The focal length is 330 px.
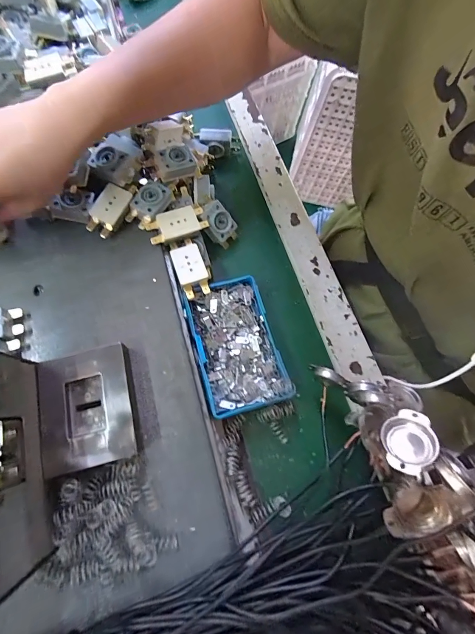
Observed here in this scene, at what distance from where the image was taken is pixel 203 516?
0.859ft

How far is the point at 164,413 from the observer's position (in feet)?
0.896

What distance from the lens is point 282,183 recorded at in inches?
14.84

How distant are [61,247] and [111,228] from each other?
5.4 centimetres

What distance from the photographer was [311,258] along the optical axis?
14.11 inches

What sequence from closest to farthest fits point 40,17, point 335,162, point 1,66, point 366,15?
point 366,15 < point 1,66 < point 40,17 < point 335,162

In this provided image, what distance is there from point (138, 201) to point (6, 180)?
0.364 ft

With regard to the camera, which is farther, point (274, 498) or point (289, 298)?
point (289, 298)

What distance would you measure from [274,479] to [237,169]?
323 mm

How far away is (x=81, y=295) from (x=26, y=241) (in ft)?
0.287

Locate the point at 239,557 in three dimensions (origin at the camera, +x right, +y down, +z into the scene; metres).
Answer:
(-0.001, 0.155, 0.246)

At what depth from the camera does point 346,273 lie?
374 mm

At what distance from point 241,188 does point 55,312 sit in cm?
23.8

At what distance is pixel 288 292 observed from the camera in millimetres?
348

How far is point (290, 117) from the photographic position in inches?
46.16

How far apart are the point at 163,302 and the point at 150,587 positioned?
199 mm

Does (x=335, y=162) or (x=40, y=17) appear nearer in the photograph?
(x=40, y=17)

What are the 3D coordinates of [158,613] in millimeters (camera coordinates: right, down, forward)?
(-50, 178, 228)

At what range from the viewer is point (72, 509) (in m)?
0.238

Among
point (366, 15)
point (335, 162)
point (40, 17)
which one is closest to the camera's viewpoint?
point (366, 15)

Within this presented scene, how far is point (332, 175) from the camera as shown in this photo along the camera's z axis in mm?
1042

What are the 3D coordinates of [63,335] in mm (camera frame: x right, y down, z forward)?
(-153, 15, 283)

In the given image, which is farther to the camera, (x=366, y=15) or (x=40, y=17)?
(x=40, y=17)
